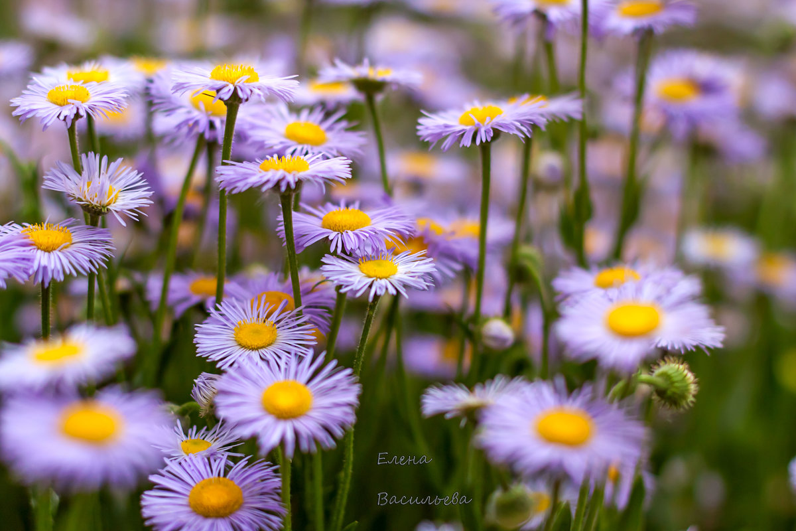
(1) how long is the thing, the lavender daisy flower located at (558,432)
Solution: 4.0 cm.
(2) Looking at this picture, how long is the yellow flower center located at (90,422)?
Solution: 1.3 cm.
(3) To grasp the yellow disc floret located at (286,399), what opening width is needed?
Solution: 1.3 cm.
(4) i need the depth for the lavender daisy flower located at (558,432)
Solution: 25.5 cm.
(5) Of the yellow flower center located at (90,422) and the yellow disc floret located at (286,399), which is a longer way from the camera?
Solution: The yellow disc floret.
